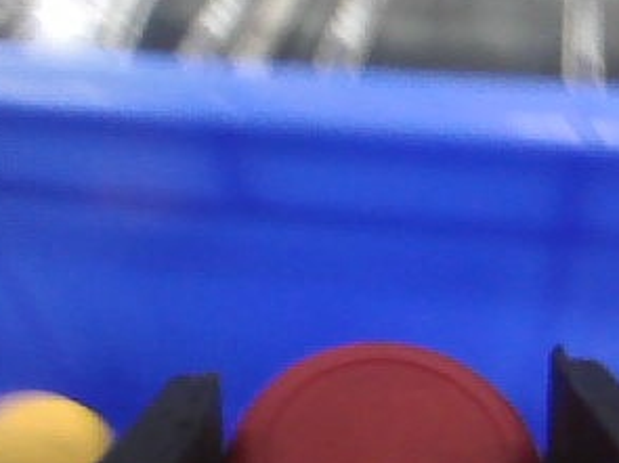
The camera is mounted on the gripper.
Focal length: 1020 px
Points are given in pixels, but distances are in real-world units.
the point at x=200, y=101 / the point at x=309, y=179 distance - 2.6 centimetres
the point at x=223, y=323 camera distance - 26.0 centimetres
the point at x=391, y=86 / the point at x=565, y=302 distance - 6.5 centimetres
sensor-to-point at x=309, y=179 distance - 20.4 centimetres
